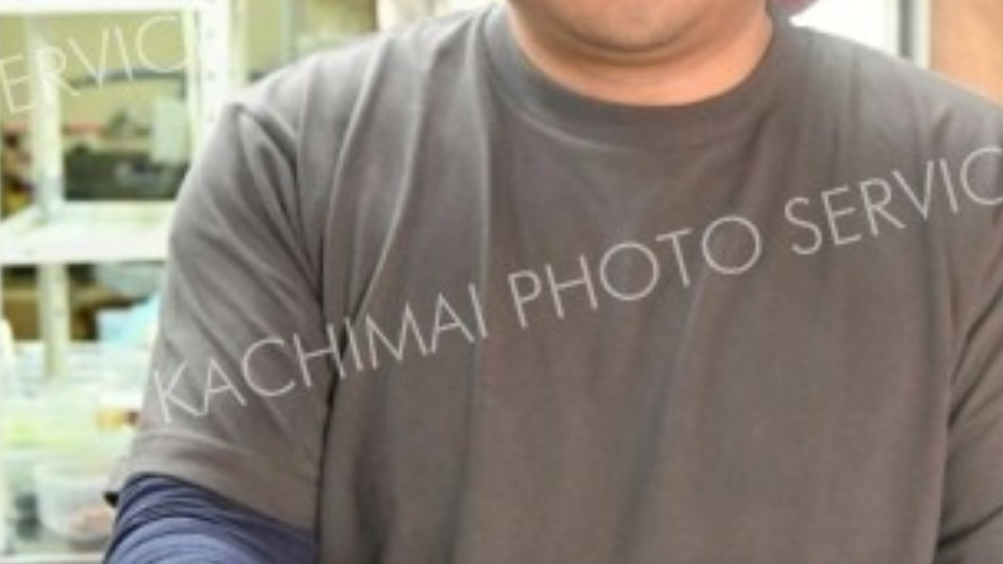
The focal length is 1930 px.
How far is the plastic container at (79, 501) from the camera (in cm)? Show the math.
Edge pixels: (79, 456), (79, 547)
Real span: about 13.6 cm
Apparent span = 547 - 456 = 91 px
Depth = focal length * real span / apparent span = 1930 * 13.6 / 91 = 288.4 cm
